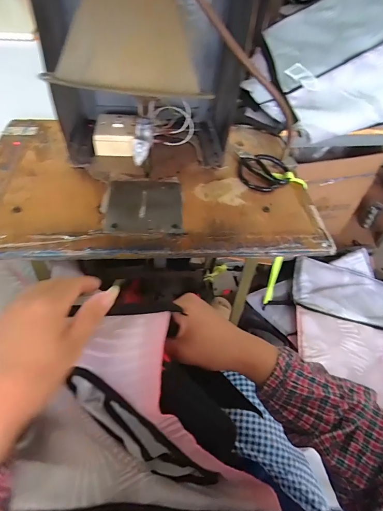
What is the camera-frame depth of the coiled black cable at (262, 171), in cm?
59.8
